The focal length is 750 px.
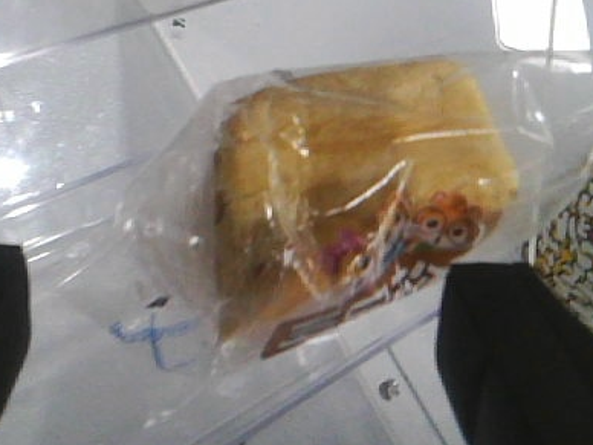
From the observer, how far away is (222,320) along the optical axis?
0.562 ft

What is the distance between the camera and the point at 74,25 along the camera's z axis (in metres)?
0.165

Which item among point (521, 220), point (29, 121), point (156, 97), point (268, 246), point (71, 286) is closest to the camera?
point (268, 246)

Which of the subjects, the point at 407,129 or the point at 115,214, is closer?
the point at 407,129

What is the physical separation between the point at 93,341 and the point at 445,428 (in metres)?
0.159

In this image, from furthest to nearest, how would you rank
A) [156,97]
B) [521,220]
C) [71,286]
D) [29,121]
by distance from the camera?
[156,97] > [29,121] > [71,286] > [521,220]

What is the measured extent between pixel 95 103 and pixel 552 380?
0.305 metres

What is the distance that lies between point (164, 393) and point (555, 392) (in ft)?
0.823

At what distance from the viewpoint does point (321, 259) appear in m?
0.159

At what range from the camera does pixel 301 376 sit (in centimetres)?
34.1

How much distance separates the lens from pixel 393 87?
18.1 centimetres

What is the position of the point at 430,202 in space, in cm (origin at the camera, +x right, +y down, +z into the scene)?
(3.0, -0.5, 16.9)

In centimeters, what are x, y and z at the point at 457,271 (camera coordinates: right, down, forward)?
(2.3, 0.7, 11.0)

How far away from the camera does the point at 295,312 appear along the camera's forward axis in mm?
162

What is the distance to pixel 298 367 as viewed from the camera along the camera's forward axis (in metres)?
0.342

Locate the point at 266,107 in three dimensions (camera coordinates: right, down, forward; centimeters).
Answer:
(-0.7, -2.6, 16.9)

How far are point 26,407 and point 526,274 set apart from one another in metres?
0.240

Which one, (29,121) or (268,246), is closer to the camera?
(268,246)

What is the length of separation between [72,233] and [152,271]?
0.485ft

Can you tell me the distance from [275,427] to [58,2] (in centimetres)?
21.9

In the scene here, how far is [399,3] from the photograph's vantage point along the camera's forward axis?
457 mm

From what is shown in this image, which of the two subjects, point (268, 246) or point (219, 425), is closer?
point (268, 246)

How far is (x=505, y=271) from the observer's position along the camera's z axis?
0.108 m
